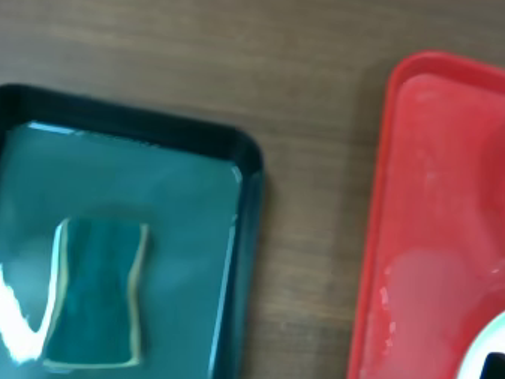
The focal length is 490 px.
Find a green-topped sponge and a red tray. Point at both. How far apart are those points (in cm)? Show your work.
Green-topped sponge: at (93, 340), depth ≈ 28.1 cm
Red tray: at (450, 268), depth ≈ 36.0 cm
Offset in the image plane ≈ 24.4 cm
Depth offset = 36.0 − 28.1 = 7.9 cm
Total distance = √(offset in the image plane² + depth offset²) = √(24.4² + 7.9²) = 25.6 cm
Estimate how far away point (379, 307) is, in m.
0.34
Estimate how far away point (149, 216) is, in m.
0.33
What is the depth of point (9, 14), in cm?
36.4
